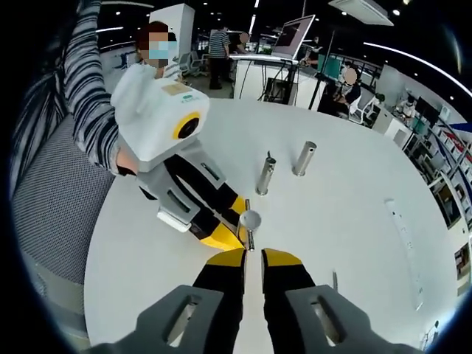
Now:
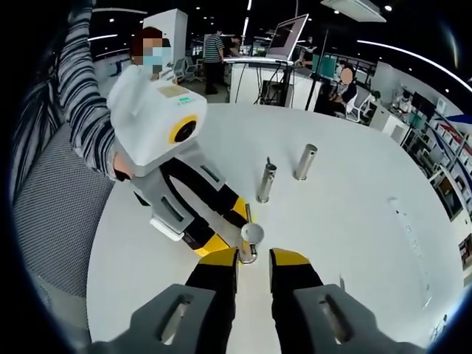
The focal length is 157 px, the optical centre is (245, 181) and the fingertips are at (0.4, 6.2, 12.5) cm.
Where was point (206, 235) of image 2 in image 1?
[212, 224]
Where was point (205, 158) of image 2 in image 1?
[206, 155]
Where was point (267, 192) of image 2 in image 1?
[266, 184]
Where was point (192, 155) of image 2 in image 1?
[193, 153]
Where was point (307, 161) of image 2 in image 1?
[307, 158]
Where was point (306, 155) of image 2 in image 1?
[306, 151]
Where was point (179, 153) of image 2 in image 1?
[181, 150]
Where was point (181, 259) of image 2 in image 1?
[184, 250]
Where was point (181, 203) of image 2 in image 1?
[187, 195]
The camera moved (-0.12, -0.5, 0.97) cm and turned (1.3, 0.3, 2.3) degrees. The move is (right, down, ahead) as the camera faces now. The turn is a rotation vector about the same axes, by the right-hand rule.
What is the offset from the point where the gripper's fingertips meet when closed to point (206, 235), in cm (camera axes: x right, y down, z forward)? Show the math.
Match in image 1: (212, 224)
Lens distortion: small
With the camera's turn undone = (212, 224) rotated by (-1.3, -0.3, -2.3) degrees = (213, 229)
Parallax in x = 213 - 206 = 7 px, too small to triangulate
Depth by eye: about 13.1 cm
Right of the camera: about -3.4 cm
Down from the camera: about 4.9 cm
Offset = (right, down, depth) - fingertips = (-3.4, 4.9, 13.1) - (0.4, 6.2, 12.5) = (-3.8, -1.3, 0.6) cm
Between the fingers? maybe
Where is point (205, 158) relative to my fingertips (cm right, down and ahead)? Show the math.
Match in image 1: (206, 155)
Lens distortion: small
With the camera's turn undone = (206, 155) rotated by (-1.3, -0.3, -2.3) degrees = (204, 160)
Parallax in y = 160 - 158 = 2 px, too small to triangulate
Depth by eye: about 17.3 cm
Right of the camera = (x - centre x) * depth / focal length = (205 - 245) * 17.3 / 157 = -4.4 cm
Down from the camera = (y - centre y) * depth / focal length = (158 - 181) * 17.3 / 157 = -2.5 cm
Offset = (right, down, depth) - fingertips = (-4.4, -2.5, 17.3) - (0.4, 6.2, 12.5) = (-4.8, -8.7, 4.8) cm
Between the fingers? no
